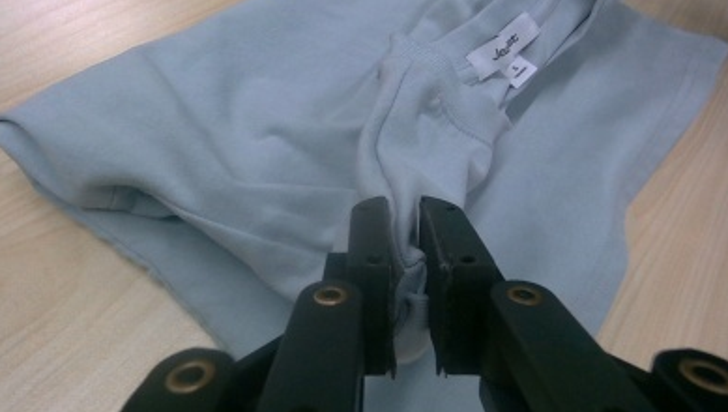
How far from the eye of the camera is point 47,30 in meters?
0.199

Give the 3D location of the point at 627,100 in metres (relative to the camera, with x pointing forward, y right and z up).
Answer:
(0.254, 0.166, 0.067)

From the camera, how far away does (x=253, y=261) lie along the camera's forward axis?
0.141 m

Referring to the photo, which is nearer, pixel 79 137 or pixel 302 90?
pixel 79 137

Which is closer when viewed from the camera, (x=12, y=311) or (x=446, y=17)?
(x=12, y=311)

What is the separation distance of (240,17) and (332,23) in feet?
0.170

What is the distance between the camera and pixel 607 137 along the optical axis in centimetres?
23.0

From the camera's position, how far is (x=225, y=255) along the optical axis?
157 mm

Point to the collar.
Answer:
(461,94)

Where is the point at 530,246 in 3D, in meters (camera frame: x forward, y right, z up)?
(0.185, 0.076, -0.018)

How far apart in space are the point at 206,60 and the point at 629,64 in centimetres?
27.4

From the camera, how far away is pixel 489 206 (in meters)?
0.194

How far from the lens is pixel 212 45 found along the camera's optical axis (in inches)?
7.87

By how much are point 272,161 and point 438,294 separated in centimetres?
11.4

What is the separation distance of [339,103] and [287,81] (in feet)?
0.098

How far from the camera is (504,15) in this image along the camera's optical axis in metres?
0.205

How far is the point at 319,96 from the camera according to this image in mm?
206

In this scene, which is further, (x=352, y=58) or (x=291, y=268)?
(x=352, y=58)
